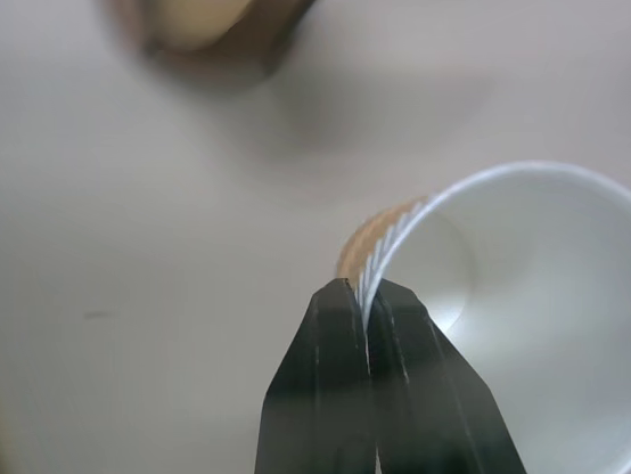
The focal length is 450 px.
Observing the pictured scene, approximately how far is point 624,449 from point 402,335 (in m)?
0.052

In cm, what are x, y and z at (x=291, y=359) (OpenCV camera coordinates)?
(-0.4, 1.9, 6.9)

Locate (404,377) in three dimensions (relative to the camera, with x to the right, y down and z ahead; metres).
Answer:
(0.013, 0.020, 0.064)

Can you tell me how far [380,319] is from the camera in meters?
0.076

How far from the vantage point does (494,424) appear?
0.061 metres

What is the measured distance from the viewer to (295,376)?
0.213 ft

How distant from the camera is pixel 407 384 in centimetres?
6.3

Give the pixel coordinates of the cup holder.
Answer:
(210,34)

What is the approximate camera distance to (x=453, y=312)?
15.8 centimetres

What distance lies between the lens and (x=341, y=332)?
0.071 m

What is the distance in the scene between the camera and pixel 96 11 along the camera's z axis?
218mm

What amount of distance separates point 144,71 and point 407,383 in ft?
0.707

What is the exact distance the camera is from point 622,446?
0.083 m
